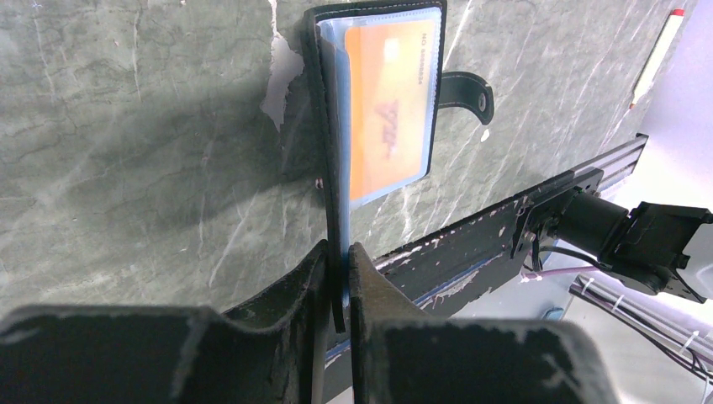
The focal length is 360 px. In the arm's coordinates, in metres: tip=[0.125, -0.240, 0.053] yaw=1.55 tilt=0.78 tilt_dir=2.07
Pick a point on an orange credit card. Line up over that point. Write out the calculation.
Orange credit card: at (389, 48)
Spot straight below the gripper: (280, 201)
Gap right in the image ≈ 0.055 m
Gap up in the image ≈ 0.068 m
Image right, in the arm's axes = (cos(yaw), sin(yaw)) = (cos(1.55), sin(1.55)) = (0.021, 1.000)
Image up, in the arm's axes = (-sin(yaw), cos(yaw)) = (-1.000, 0.021)
Move = gap right · image right + gap up · image up = 0.055 · (0.021, 1.000) + 0.068 · (-1.000, 0.021) = (-0.067, 0.056) m
Target = tip + move = (0.125, -0.240) + (-0.067, 0.056) = (0.058, -0.184) m
Length of the move = √((-0.067)² + 0.056²) = 0.087 m
Already lined up (within 0.02 m)? 0.087 ≥ 0.02, so no
